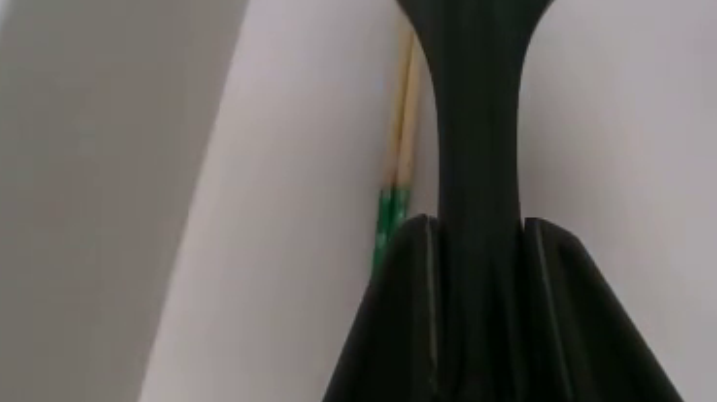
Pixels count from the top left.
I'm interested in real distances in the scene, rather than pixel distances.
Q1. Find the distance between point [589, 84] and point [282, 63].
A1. Roughly 15.4 cm.

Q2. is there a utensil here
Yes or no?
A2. Yes.

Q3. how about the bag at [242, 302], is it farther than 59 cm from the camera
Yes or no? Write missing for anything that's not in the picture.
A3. missing

